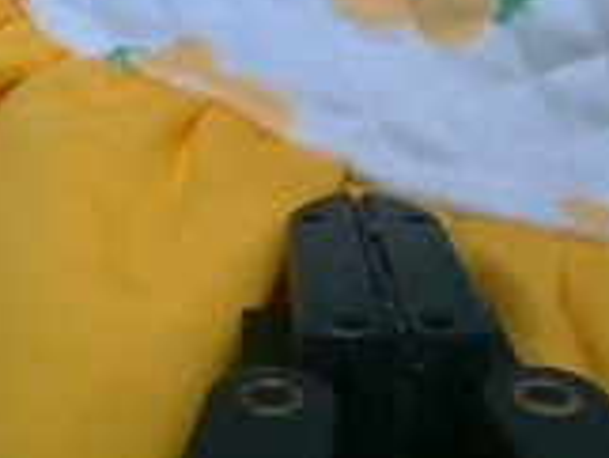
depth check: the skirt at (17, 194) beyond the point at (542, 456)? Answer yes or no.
yes
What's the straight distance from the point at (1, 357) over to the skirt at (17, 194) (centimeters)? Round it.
2 cm
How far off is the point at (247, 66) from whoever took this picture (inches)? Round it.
4 in
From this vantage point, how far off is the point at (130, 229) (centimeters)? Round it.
9 cm
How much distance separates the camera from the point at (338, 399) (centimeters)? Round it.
8 cm
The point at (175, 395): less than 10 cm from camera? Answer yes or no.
yes
